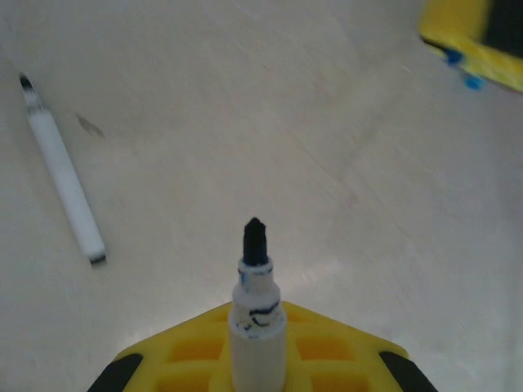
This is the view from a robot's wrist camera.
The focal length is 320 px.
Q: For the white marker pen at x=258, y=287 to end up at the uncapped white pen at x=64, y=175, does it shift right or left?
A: left
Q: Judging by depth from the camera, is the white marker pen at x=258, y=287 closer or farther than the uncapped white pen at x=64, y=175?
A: closer
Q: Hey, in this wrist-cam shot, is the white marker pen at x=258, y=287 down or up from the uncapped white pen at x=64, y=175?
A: down
